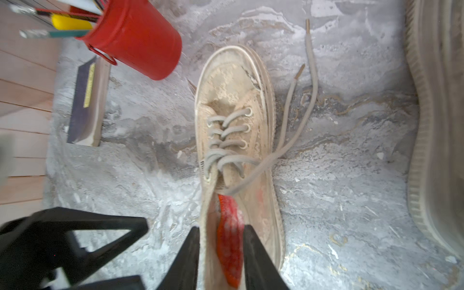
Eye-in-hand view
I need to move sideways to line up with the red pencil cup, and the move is 119 mm to the left.
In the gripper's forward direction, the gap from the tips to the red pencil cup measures 185 mm.
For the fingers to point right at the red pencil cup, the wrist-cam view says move up.
